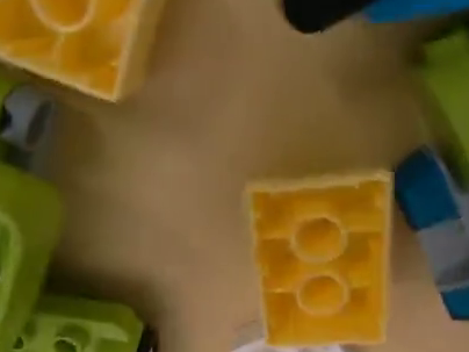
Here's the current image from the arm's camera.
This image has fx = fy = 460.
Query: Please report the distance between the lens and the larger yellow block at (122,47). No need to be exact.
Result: The larger yellow block at (122,47) has a depth from the camera of 10 cm.
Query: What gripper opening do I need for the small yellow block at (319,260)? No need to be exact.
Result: Side to side, the width of the small yellow block at (319,260) is about 3 cm.
